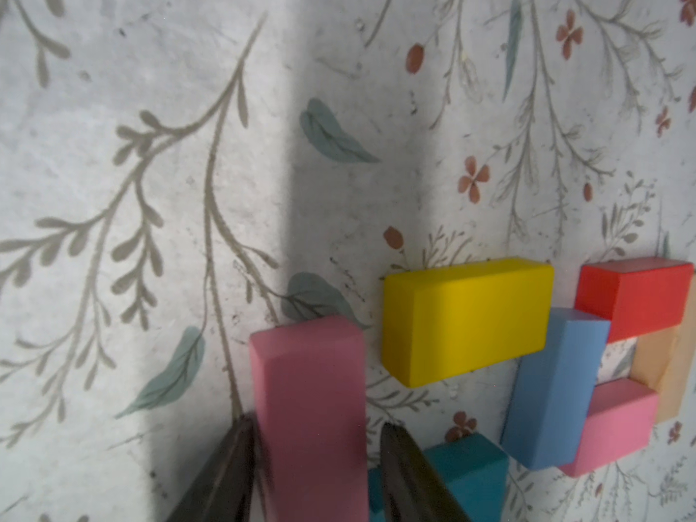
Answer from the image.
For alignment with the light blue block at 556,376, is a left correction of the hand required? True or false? false
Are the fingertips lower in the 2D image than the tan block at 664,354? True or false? true
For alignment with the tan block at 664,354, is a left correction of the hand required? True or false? false
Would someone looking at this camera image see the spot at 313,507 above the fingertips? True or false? false
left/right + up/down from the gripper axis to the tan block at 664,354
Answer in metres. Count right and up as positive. [0.173, -0.028]
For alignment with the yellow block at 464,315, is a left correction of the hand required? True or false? false
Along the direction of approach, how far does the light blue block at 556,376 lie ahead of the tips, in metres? 0.033
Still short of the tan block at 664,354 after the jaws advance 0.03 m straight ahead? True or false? true
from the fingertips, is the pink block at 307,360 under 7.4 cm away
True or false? true
